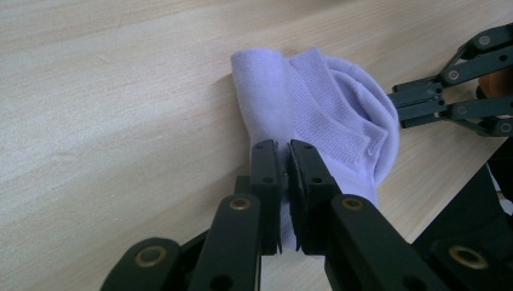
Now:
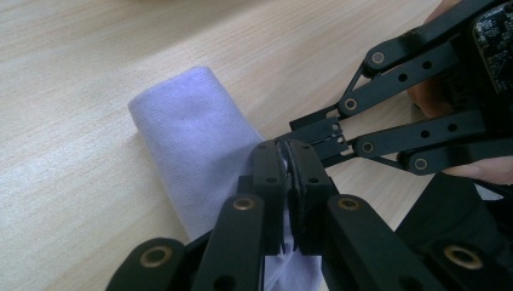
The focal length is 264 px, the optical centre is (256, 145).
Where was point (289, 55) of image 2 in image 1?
[379, 44]
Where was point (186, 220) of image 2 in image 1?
hidden
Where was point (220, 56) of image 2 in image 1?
[331, 35]
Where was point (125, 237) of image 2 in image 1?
hidden
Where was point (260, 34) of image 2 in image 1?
[360, 23]
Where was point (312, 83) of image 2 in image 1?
[393, 71]
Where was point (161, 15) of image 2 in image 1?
out of view
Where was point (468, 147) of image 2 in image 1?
out of view
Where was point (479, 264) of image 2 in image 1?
on the gripper
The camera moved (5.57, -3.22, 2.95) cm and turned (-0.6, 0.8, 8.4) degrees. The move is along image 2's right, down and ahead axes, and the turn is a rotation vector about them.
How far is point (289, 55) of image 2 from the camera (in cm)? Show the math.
Match in image 1: (379, 44)
Lens distortion: small
Without the rotation = (379, 44) rotated by (0.6, -0.8, -8.4) degrees = (359, 25)
Shift in x = 359 - 289 = 70 px
Pixels from centre = 359 - 256 = 103 px
Depth = (focal length × move right - pixels from centre × move ahead) / shift = (264 × 5.57 - 103 × 2.95) / 70 = (1470.48 - 303.85) / 70 = 1166.63 / 70 = 16.7 cm
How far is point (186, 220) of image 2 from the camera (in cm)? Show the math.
Match in image 1: hidden, so can't triangulate
Depth ≈ 9.7 cm
